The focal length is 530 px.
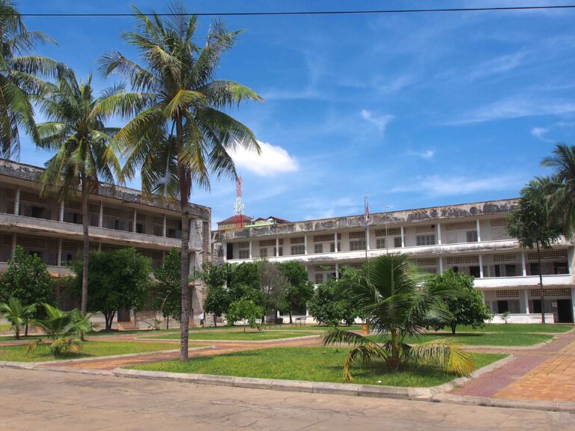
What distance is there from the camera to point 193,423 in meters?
7.03

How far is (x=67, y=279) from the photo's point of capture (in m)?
33.4

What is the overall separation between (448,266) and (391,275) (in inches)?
1536

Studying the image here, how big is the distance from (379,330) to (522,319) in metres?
36.3

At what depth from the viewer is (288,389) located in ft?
32.2

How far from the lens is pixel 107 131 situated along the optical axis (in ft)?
83.5

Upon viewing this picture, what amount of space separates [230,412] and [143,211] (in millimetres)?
41710

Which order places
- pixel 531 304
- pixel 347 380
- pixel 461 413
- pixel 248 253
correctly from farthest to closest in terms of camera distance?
pixel 248 253
pixel 531 304
pixel 347 380
pixel 461 413

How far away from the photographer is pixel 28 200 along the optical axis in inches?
1517

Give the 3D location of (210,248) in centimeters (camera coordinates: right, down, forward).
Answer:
(-778, 334, 5325)

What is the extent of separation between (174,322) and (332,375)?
130 feet

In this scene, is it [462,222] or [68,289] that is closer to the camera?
[68,289]

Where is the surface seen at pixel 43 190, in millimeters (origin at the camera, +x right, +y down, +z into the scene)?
(-11966, -1227, 25864)

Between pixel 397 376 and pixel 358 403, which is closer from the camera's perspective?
pixel 358 403

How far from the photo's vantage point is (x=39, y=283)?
29.5 m

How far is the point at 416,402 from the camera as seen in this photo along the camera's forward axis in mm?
8433

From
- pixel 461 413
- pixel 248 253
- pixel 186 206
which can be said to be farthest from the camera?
pixel 248 253

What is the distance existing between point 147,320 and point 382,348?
34524 millimetres

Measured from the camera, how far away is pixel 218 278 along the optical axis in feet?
143

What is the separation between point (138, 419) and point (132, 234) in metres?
37.4

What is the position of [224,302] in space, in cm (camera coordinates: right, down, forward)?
(-500, 697, 4244)

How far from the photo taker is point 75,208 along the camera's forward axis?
41477mm

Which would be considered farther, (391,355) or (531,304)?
(531,304)
